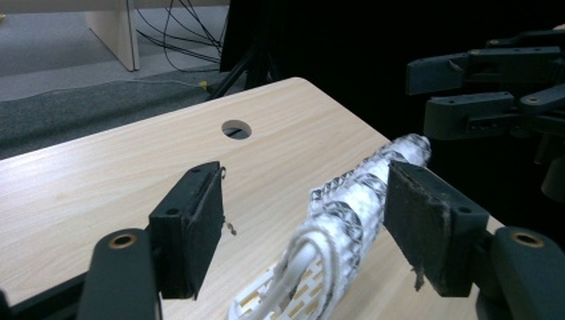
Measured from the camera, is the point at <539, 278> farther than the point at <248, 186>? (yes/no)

no

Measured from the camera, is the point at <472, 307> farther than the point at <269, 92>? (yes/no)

no

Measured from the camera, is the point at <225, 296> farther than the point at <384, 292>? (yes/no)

no

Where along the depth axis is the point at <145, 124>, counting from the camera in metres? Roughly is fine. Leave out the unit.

0.43

